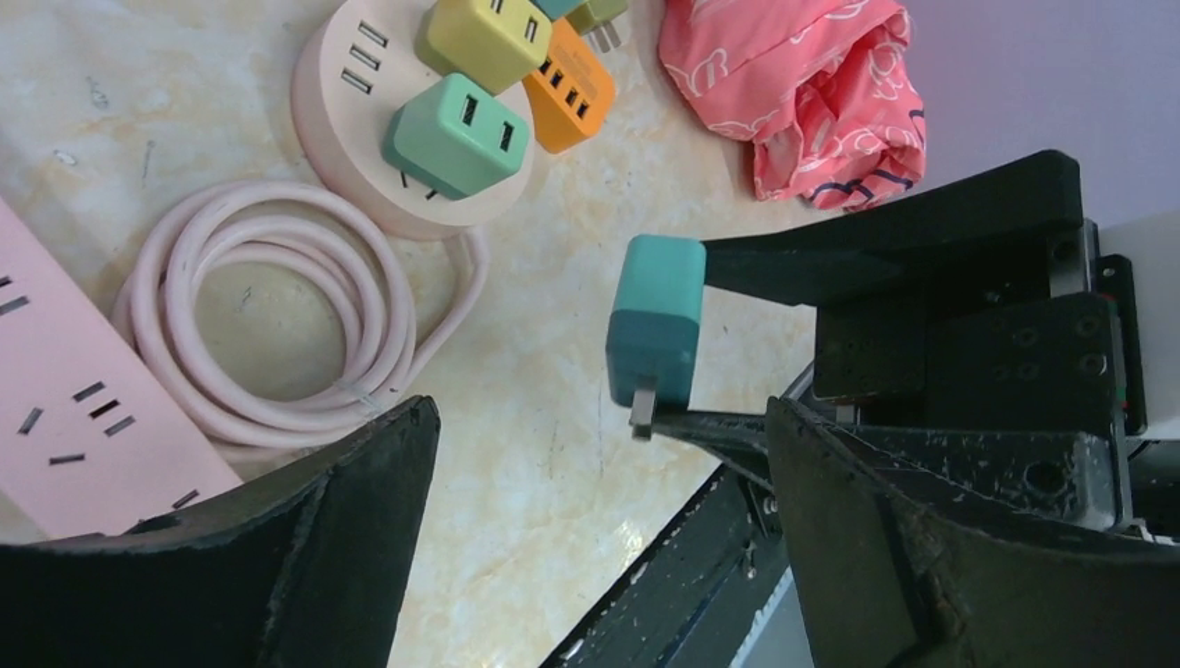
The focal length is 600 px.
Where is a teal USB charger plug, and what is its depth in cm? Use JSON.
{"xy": [457, 135], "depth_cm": 22.0}
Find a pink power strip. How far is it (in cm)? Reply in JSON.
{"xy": [109, 458], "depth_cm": 17.3}
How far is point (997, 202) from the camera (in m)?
0.17
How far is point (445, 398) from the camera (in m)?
0.29
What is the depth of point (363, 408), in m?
0.24
